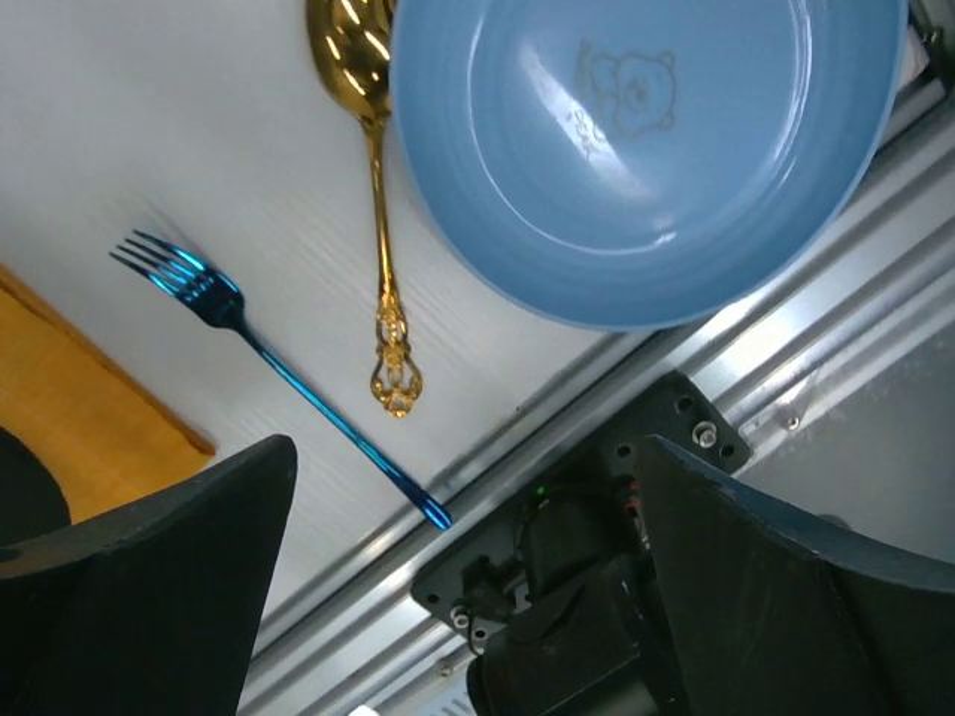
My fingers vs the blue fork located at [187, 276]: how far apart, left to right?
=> 12.7 cm to the left, more or less.
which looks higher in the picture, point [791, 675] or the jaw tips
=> In the picture, the jaw tips appear higher than point [791, 675].
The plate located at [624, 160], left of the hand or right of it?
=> Easy: right.
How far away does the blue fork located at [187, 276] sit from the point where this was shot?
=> The blue fork located at [187, 276] sits about 26.3 cm away.
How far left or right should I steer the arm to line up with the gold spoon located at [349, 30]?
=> About 4.4 cm to the left, I think.
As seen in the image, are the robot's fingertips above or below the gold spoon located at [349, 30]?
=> In the image, the robot's fingertips are below the gold spoon located at [349, 30].
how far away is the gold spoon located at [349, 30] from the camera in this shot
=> Around 21.9 cm.
